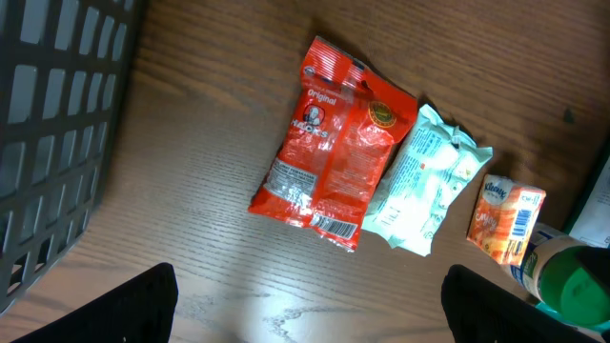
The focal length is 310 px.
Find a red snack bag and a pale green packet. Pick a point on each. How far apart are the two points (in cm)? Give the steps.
Red snack bag: at (355, 115), depth ≈ 26.0 cm
Pale green packet: at (439, 162), depth ≈ 28.4 cm
Gap across the image ≈ 9.0 cm
Depth gap = 28.4 − 26.0 = 2.4 cm
Straight-line distance = √(gap across the image² + depth gap²) = √(9.0² + 2.4²) = 9.3 cm
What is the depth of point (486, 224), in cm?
30.0
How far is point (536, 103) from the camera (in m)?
0.305
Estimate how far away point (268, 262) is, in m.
0.322
